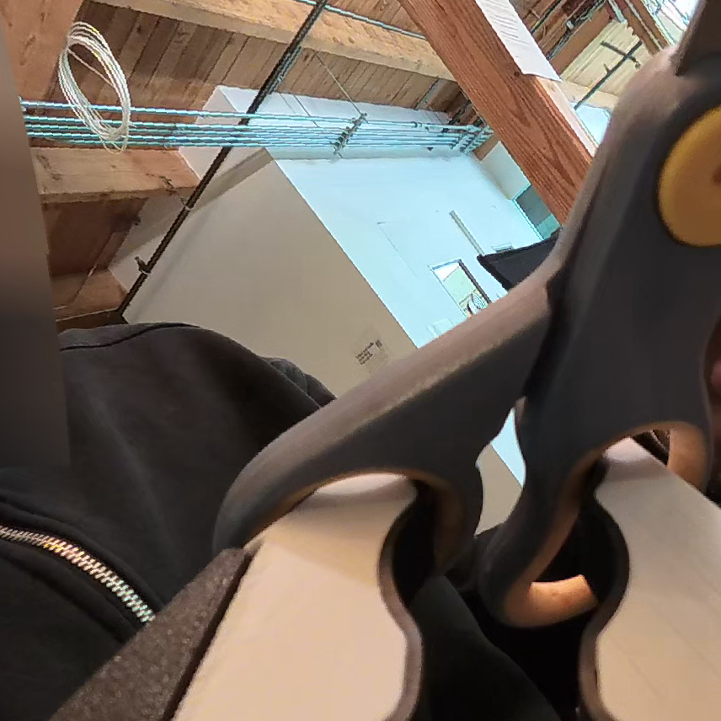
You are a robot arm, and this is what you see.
[request] What's the camera depth reading for the spot at (269, 202) in centimetres?
[reply] 476
[request] Please report how much more distance separates the camera from the spot at (488, 690) than from the spot at (256, 463). Report lengths in centimetres.
[reply] 18
[request] Depth reading at the spot at (289, 670) in centimetres?
[reply] 8
[request] I need to know: is the spot at (236, 652) nearer the camera than the spot at (149, 125) is?
[reply] Yes.
[request] What's the depth of the spot at (284, 140) in this frame in centimetres?
[reply] 452
